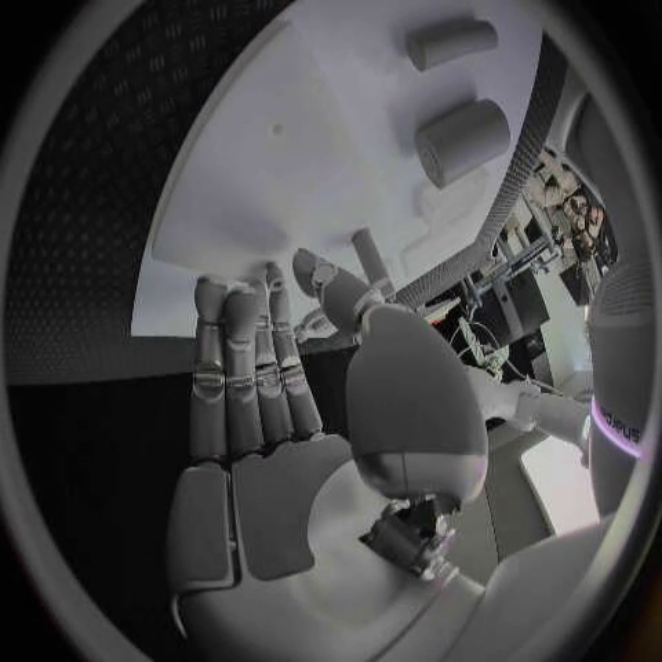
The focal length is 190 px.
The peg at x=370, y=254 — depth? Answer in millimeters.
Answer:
133 millimeters.
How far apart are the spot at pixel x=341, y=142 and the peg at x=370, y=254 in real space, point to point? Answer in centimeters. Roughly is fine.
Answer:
7 centimeters.
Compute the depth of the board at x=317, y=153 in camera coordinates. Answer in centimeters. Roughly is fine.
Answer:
8 centimeters.
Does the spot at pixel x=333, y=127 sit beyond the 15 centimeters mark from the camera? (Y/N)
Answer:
N.
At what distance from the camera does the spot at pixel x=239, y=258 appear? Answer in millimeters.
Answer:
118 millimeters.
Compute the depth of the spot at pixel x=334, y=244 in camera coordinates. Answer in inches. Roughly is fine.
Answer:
6 inches.
